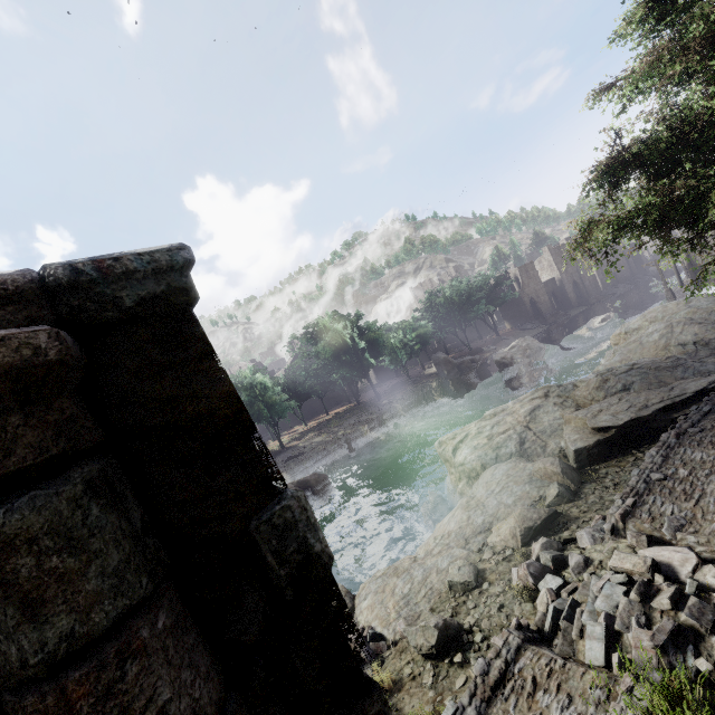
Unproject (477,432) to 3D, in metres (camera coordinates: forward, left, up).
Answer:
(16.09, -5.41, -3.39)

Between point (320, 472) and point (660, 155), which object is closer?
point (660, 155)

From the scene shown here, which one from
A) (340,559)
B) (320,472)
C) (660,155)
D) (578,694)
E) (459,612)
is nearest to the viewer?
(578,694)

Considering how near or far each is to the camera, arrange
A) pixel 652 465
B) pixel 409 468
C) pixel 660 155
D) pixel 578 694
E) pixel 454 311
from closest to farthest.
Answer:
1. pixel 578 694
2. pixel 652 465
3. pixel 660 155
4. pixel 409 468
5. pixel 454 311

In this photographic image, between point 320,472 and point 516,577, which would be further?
point 320,472

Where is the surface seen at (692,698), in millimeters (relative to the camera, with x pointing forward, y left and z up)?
(3783, -3541, -3612)

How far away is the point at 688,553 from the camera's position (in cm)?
582

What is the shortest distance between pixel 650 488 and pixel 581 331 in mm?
40445

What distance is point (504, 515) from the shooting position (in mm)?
10312

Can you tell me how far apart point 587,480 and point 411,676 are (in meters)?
7.06

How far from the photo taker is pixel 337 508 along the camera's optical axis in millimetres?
21219

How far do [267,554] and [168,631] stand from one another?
554 mm

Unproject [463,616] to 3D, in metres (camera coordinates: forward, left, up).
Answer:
(7.27, -2.15, -5.26)

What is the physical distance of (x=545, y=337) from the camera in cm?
5325

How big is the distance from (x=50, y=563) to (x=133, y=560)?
28 cm

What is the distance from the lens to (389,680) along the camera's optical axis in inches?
260

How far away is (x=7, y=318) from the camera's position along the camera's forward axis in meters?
1.57

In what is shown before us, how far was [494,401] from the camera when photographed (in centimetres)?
3262

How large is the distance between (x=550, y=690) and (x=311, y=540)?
5046mm

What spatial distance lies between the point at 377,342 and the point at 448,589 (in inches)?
1471

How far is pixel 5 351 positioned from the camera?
1.31 m

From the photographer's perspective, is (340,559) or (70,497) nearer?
(70,497)

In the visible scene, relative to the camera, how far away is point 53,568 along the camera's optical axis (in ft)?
4.24
